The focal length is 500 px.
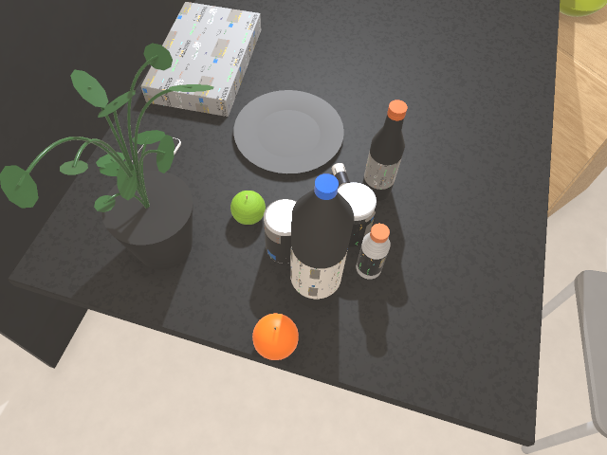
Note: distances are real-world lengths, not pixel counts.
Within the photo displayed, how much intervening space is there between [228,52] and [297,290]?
603mm

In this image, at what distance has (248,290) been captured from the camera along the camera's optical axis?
2.926ft

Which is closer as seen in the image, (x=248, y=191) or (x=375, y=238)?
(x=375, y=238)

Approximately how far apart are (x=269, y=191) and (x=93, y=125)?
78.4 centimetres

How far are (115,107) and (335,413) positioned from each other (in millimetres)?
1283

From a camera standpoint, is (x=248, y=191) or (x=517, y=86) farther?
(x=517, y=86)

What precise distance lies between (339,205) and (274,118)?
1.634 feet

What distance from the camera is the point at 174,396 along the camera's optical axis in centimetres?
161.6

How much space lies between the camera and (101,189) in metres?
0.995

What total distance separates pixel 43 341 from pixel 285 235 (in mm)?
1107

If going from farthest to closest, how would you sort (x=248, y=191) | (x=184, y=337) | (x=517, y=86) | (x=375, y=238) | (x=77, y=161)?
(x=517, y=86), (x=248, y=191), (x=184, y=337), (x=375, y=238), (x=77, y=161)

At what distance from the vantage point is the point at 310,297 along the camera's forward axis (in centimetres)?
84.0

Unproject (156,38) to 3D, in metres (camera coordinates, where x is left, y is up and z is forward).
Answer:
(0.506, 0.649, 1.716)

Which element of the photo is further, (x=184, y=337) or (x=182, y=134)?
(x=182, y=134)

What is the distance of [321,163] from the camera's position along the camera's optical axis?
1.025 metres

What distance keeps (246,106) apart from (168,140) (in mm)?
463

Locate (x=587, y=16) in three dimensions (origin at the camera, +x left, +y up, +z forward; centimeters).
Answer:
(-92.3, 68.6, 162.6)

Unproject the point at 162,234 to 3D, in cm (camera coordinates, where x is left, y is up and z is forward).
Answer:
(22.4, -1.1, 79.4)

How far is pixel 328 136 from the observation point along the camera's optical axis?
1070 mm

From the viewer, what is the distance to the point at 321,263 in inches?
28.82

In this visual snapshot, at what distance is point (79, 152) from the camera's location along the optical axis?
0.547m

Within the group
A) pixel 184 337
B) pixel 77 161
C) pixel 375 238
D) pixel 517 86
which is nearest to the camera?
pixel 77 161

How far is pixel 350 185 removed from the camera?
88.5 cm
